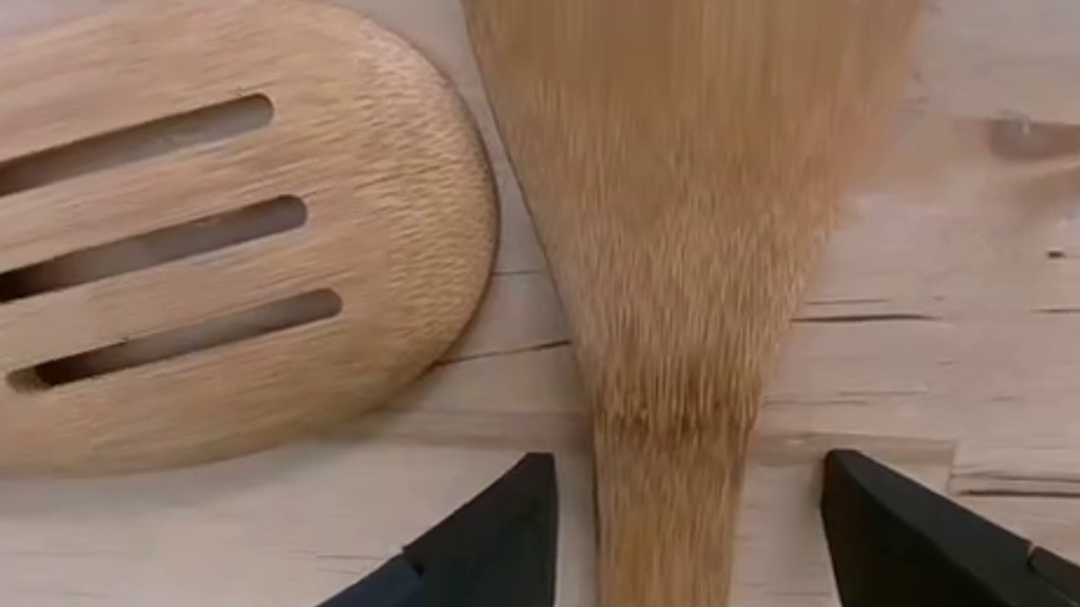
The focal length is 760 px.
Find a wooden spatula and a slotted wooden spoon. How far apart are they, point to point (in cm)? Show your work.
Wooden spatula: at (685, 207), depth ≈ 8.4 cm
Slotted wooden spoon: at (146, 223), depth ≈ 8.8 cm
Offset across the image ≈ 6.2 cm
Depth offset = 8.8 - 8.4 = 0.4 cm
Straight-line distance = sqrt(offset across the image^2 + depth offset^2) = sqrt(6.2^2 + 0.4^2) = 6.2 cm
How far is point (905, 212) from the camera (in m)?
0.09
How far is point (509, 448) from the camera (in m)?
0.10
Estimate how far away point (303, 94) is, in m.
0.09
